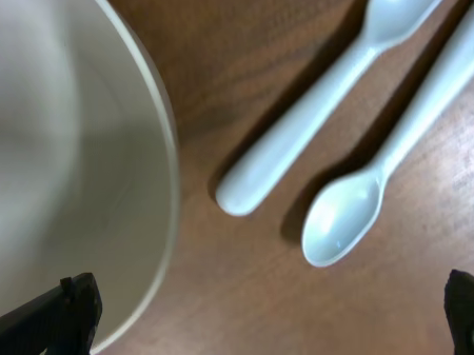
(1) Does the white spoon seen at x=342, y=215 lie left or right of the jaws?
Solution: right
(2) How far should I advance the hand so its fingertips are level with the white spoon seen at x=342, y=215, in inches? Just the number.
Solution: 3.0
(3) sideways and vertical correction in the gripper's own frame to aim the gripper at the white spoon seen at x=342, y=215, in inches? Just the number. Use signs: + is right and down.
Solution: (1.6, 0.9)
